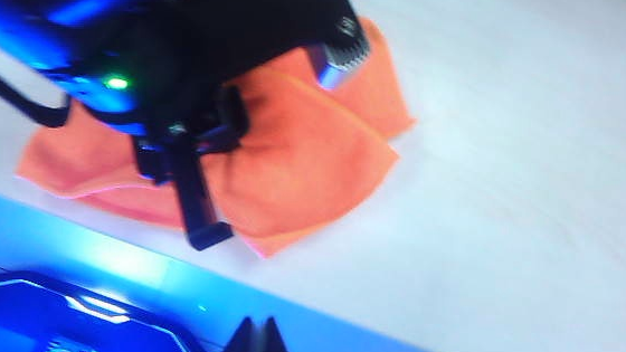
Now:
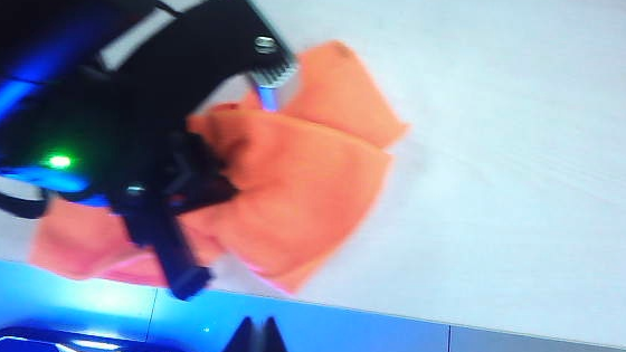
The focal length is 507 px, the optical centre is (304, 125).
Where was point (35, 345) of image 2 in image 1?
[46, 294]
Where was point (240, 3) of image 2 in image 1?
moved
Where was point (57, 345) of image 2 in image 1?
[67, 298]
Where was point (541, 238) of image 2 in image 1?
[620, 317]
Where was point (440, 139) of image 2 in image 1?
[538, 195]
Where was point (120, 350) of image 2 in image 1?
[127, 315]
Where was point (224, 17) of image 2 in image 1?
moved
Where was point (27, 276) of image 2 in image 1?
[50, 224]
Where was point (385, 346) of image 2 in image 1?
out of view
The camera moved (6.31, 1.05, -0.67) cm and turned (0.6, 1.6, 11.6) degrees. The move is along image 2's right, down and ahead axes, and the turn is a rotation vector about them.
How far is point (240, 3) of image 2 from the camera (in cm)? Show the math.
Match in image 1: it moved, so can't triangulate
Estimated depth: about 25.0 cm
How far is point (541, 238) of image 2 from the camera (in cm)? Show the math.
Match in image 1: (620, 317)
Lens distortion: small
Without the rotation = (620, 317) rotated by (-0.6, -1.6, -11.6) degrees = (634, 254)
Disparity in x = 634 - 541 = 93 px
Pixels from centre = 634 - 304 = 330 px
Depth = (focal length * move right - pixels from centre * move ahead) / disparity = (507 * 6.31 - 330 * (-0.67)) / 93 = (3199.17 - (-221.1)) / 93 = 3420.27 / 93 = 36.8 cm
